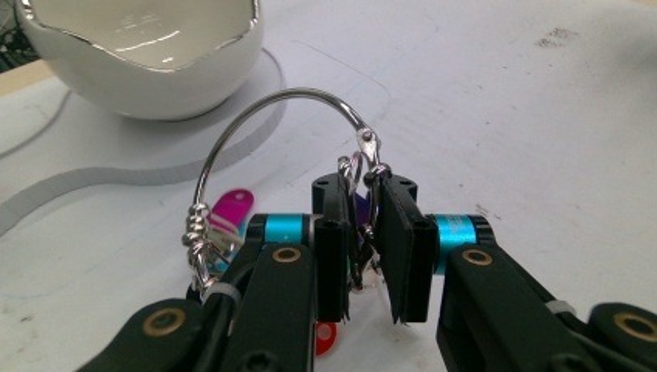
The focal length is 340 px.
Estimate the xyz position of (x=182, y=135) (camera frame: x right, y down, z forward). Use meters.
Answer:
(-0.101, -0.035, 0.231)

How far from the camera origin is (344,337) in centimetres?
16.5

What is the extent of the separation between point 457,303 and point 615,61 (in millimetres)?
367

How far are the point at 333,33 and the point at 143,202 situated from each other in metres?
0.24

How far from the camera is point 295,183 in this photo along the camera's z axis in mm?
223

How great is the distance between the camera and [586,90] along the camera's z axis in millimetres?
282

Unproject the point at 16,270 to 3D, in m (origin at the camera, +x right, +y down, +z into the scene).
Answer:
(-0.174, 0.047, 0.186)

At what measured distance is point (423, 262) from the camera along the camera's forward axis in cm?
7.8

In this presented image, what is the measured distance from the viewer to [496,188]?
22.0 centimetres

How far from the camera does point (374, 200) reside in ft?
0.35

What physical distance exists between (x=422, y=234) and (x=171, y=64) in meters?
0.26

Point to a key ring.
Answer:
(265, 130)

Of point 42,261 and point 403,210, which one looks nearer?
point 403,210

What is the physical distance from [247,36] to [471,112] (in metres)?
0.18

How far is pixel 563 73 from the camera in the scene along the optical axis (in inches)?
11.69

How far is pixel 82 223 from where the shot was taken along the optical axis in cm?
20.4

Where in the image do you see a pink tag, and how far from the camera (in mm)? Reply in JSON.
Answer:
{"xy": [231, 211], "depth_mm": 204}

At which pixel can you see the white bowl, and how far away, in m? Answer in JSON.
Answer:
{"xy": [146, 53], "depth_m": 0.252}

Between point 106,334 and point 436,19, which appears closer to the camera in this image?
point 106,334

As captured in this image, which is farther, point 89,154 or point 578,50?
point 578,50
